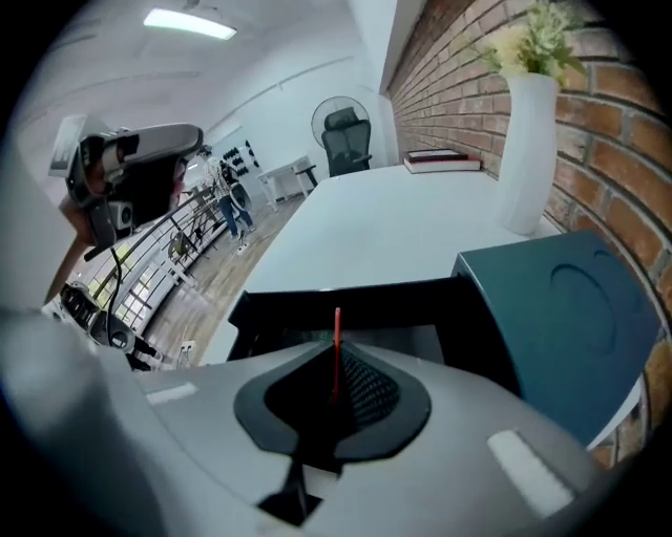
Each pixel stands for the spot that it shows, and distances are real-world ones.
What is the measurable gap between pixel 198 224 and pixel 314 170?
2.648 meters

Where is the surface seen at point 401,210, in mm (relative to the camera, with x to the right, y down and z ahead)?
(129, -113, 305)

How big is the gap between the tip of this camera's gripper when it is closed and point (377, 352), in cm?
3.6

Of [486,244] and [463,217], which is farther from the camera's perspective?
[463,217]

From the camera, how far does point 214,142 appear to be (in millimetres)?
2432

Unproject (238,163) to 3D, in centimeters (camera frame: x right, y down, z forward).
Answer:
(-221.4, -224.9, 279.5)

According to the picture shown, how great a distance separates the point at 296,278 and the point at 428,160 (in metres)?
0.526

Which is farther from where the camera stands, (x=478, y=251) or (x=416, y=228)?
(x=416, y=228)

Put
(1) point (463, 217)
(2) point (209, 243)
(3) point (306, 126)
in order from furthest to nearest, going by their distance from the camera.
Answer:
(2) point (209, 243) > (3) point (306, 126) > (1) point (463, 217)

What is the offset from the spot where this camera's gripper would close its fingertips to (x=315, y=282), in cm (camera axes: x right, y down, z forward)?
(-2.8, -2.7, 12.2)

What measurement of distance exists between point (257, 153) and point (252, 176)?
1.896 feet

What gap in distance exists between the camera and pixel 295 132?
224.3 cm

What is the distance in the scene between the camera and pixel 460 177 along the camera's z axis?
0.359m

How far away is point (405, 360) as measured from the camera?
7.6cm

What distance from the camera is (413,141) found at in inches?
45.33

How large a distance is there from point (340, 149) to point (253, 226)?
6.738 feet

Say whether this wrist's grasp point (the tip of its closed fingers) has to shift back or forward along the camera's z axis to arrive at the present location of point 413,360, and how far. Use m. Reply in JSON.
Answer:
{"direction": "back", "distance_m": 0.032}

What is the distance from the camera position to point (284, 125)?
215.7 cm

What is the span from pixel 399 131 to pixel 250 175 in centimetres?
310.4

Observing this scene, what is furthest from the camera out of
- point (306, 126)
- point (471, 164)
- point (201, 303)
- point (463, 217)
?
point (306, 126)

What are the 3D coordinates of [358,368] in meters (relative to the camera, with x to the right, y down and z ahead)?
(0.011, 0.060, 0.081)

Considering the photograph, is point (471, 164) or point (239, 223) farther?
point (239, 223)

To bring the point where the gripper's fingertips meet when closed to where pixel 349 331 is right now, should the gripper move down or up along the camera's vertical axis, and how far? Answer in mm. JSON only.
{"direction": "down", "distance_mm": 27}

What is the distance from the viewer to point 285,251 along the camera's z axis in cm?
31.3

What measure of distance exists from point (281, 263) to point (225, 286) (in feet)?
5.769

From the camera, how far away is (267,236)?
215.0cm

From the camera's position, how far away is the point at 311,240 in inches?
12.35
